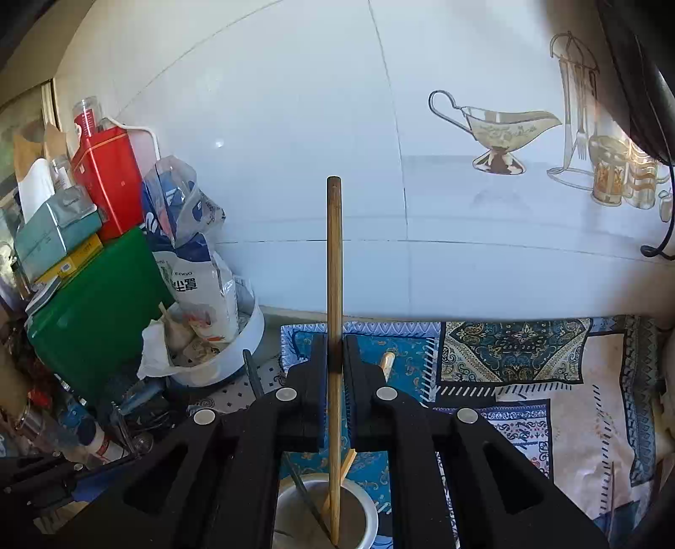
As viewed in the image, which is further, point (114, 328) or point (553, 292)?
point (114, 328)

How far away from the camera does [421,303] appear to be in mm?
323

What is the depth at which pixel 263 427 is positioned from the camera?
2.45 inches

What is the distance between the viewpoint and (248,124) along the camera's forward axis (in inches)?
9.73

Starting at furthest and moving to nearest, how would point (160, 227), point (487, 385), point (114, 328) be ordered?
point (114, 328) → point (487, 385) → point (160, 227)

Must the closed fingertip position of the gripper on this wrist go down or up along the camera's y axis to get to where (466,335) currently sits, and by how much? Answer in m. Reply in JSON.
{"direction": "down", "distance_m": 0.037}

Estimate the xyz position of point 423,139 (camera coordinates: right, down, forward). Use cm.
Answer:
(8.6, -12.8, 20.4)

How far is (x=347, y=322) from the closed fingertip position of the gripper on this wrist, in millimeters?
239

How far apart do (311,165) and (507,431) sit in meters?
0.386

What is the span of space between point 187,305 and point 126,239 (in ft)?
0.639

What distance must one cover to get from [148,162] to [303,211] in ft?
0.963

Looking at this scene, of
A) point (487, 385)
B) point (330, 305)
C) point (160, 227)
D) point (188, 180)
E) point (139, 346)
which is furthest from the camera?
point (139, 346)

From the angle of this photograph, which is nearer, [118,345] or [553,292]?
[553,292]

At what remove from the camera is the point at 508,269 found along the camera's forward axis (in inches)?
9.76

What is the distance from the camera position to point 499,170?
0.632ft

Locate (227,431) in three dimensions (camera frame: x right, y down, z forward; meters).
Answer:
(-0.030, 0.045, 0.063)

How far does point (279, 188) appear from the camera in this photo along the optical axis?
0.948 feet

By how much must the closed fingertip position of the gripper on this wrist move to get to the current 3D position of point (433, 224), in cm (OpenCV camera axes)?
(10.7, -9.4, 12.5)

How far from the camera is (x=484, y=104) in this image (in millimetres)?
160

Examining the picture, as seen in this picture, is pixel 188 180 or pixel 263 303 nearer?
pixel 188 180

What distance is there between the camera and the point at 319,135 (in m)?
0.235

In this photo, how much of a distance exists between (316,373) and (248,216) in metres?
0.288

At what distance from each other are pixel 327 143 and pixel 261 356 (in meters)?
0.318

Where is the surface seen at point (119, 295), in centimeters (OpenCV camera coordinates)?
(-33.9, 2.7, 31.8)

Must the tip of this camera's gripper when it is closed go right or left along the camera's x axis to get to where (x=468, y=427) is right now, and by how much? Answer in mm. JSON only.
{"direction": "right", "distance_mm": 39}

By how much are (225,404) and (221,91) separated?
396 millimetres

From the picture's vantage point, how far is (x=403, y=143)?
8.42 inches
